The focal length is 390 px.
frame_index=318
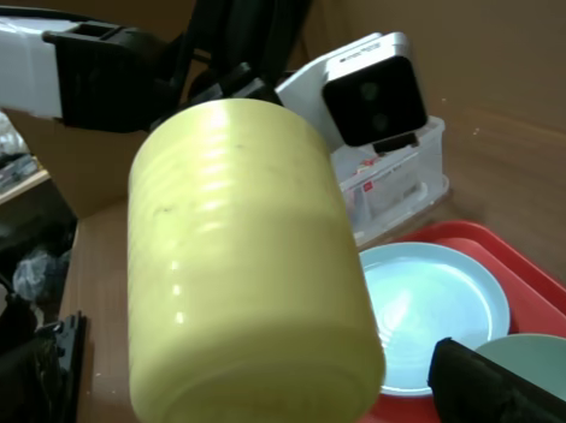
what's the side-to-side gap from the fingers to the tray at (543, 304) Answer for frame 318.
Right by 27.1 cm.

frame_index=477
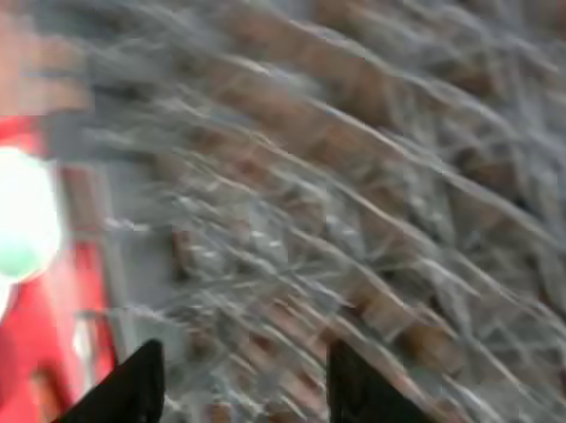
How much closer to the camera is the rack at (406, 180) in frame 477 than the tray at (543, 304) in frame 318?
11.6 cm.

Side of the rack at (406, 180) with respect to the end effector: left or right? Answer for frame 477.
Right.

